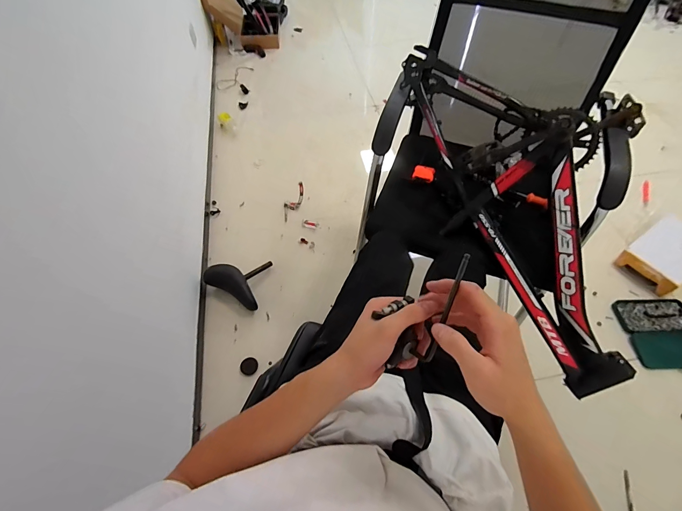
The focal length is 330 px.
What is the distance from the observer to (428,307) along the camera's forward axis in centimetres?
35.4

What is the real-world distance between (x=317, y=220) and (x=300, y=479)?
1.159 meters

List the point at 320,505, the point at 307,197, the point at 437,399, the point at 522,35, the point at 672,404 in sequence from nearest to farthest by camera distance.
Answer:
the point at 320,505 < the point at 437,399 < the point at 672,404 < the point at 522,35 < the point at 307,197

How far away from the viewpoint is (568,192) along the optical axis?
2.308ft

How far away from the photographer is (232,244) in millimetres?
1333

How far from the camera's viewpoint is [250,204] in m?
1.470

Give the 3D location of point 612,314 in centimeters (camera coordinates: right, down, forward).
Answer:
(96.6, 20.9, 118.3)

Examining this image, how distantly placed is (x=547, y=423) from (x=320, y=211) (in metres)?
1.237

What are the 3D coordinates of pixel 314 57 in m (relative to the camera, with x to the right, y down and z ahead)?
(-0.176, -1.284, 2.150)

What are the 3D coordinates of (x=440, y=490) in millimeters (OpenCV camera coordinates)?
(117, 276, 390)

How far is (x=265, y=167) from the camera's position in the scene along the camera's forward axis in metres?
1.608

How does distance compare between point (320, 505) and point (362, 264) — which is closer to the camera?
point (320, 505)

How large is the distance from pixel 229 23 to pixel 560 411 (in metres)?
2.799

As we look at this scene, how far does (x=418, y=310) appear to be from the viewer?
346 mm

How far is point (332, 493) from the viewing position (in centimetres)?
31.8

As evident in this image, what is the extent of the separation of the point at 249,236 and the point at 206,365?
530 millimetres

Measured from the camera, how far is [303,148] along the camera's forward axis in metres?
1.697

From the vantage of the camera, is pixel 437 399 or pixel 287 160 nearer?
pixel 437 399

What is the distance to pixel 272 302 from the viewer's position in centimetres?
120.6

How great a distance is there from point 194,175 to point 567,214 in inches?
52.83

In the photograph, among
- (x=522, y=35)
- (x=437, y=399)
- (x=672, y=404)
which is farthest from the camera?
(x=522, y=35)

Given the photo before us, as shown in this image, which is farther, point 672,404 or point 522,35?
point 522,35

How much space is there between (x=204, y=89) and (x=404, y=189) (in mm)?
1399
